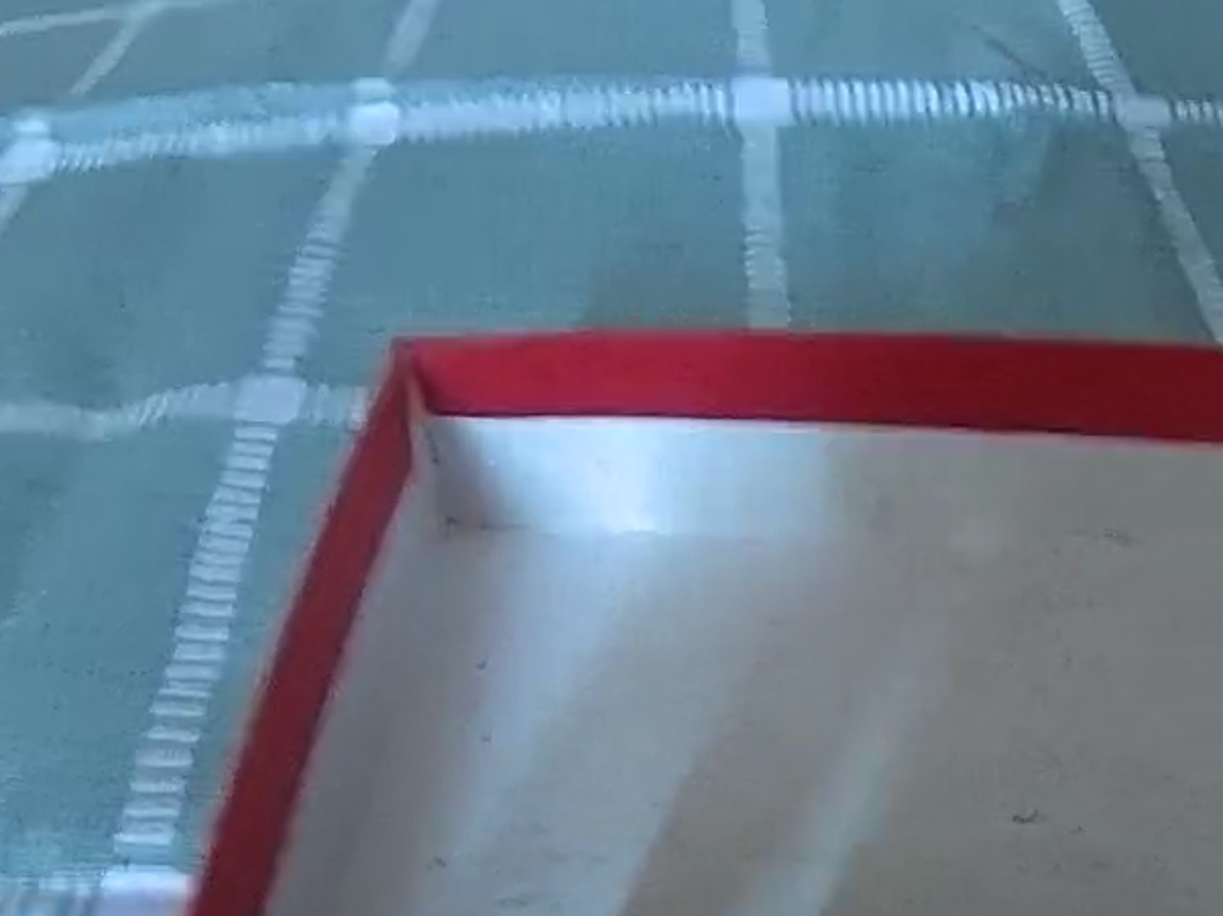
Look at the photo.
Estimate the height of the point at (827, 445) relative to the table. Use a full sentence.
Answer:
Measured up from the table, the point at (827, 445) is at 17 mm.
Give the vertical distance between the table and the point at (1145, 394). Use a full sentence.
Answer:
Measured up from the table, the point at (1145, 394) is at 27 mm.
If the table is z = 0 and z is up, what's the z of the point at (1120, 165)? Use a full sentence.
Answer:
Measured up from the table, the point at (1120, 165) is at 0 mm.
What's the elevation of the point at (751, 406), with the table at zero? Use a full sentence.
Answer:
The point at (751, 406) is 23 mm above the table.
